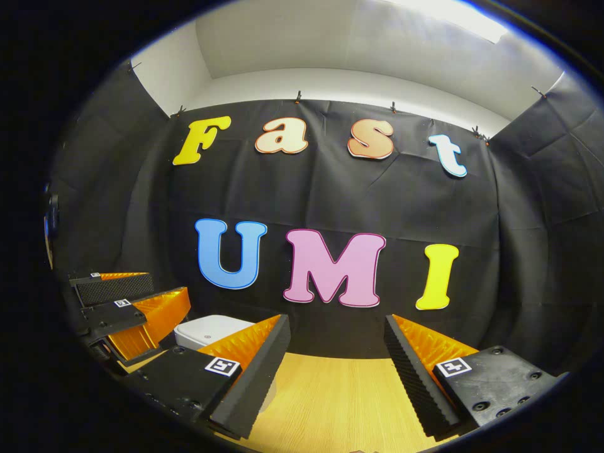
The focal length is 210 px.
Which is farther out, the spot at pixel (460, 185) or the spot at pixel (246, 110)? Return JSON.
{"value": "spot at pixel (246, 110)"}
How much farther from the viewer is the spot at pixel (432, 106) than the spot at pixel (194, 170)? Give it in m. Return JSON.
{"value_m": 0.125}
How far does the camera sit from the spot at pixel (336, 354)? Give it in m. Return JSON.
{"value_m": 0.670}
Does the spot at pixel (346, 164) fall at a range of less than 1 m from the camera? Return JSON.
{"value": true}
